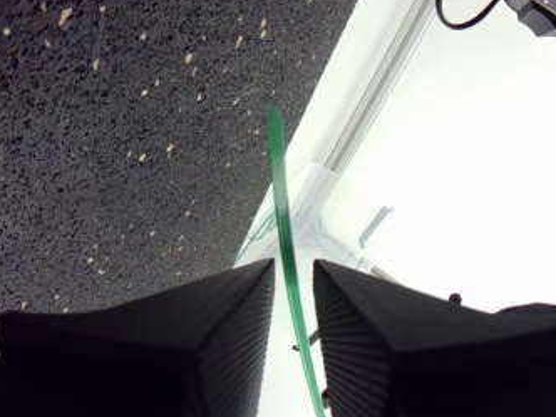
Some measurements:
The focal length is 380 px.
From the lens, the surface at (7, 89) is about 9 centimeters away.
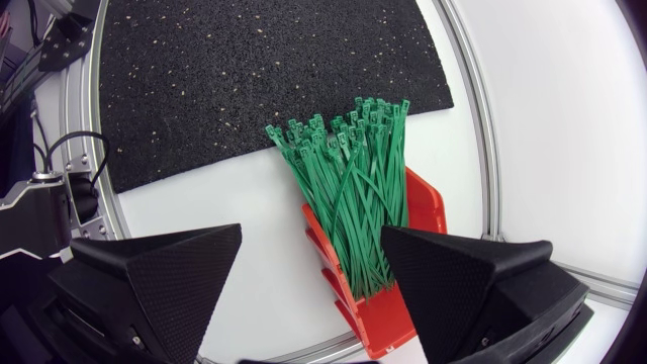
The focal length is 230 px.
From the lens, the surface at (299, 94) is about 29 centimeters away.
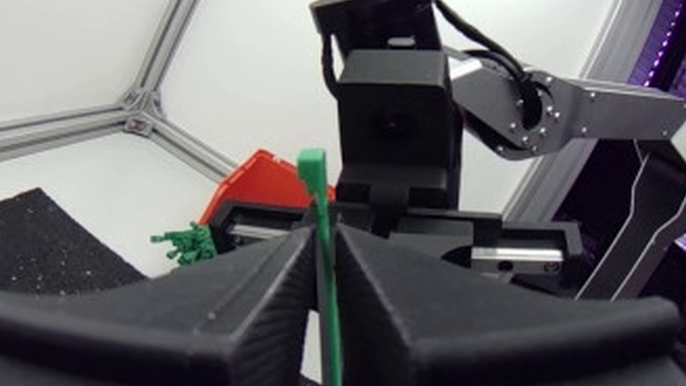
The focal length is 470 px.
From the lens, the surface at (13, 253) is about 40 centimeters away.
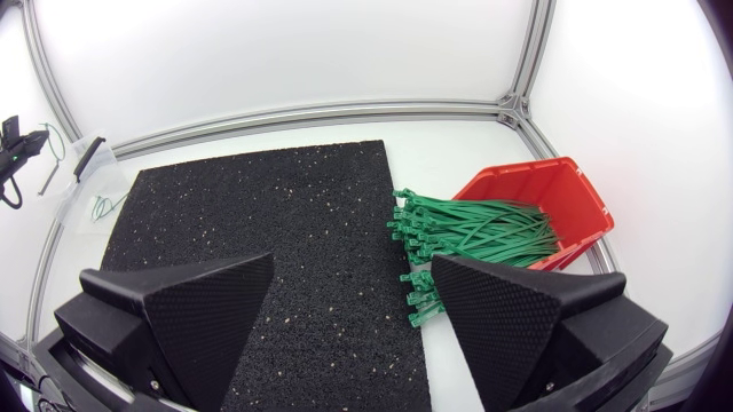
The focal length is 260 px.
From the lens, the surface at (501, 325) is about 6 centimeters away.
